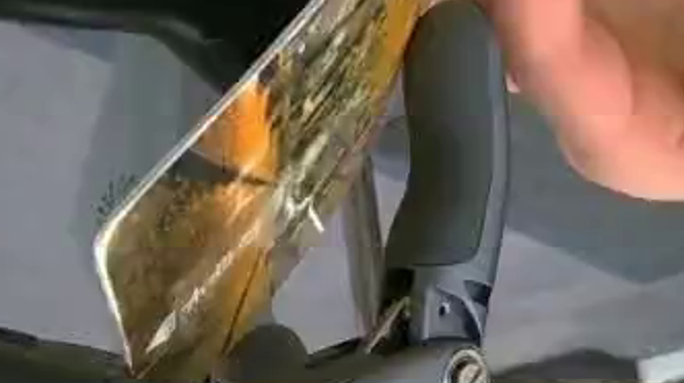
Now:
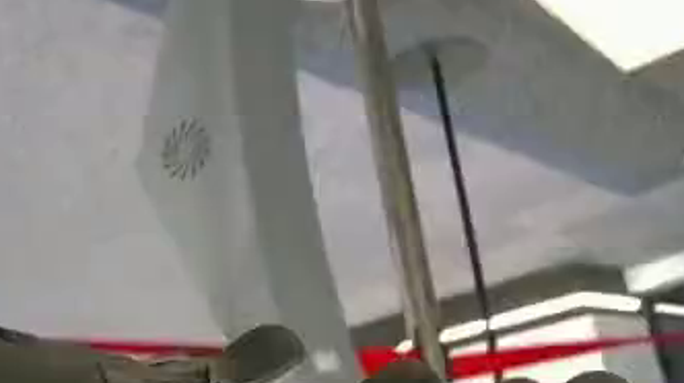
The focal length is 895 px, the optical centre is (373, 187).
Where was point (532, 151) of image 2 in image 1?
[536, 231]
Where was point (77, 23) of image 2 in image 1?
[45, 73]
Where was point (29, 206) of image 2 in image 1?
[5, 267]
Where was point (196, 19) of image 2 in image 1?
[145, 65]
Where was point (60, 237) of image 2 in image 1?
[39, 302]
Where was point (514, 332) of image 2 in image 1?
out of view
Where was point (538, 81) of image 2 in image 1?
[540, 157]
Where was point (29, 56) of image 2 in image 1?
out of view
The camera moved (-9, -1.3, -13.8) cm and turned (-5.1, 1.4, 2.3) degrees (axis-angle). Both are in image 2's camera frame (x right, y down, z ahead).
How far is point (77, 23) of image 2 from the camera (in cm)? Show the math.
Match in image 1: (45, 73)
Lens distortion: small
Without the rotation = (45, 73) rotated by (5.1, -1.4, -2.3) degrees = (9, 4)
Disparity in x = 9 - 77 = -68 px
Pixels from centre = 9 - 373 = -364 px
Depth = (focal length * move right - pixels from centre * move ahead) / disparity = (895 * (-9) - (-364) * (-13.8)) / (-68) = (-8055 - 5023.2) / (-68) = -13078.2 / (-68) = 192.3 cm
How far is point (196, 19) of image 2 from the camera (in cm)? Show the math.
Match in image 1: (145, 65)
Lens distortion: small
Without the rotation = (145, 65) rotated by (5.1, -1.4, -2.3) degrees = (111, -8)
Disparity in x = 111 - 196 = -85 px
Pixels from centre = 111 - 373 = -262 px
Depth = (focal length * move right - pixels from centre * move ahead) / disparity = (895 * (-9) - (-262) * (-13.8)) / (-85) = (-8055 - 3615.6) / (-85) = -11670.6 / (-85) = 137.3 cm
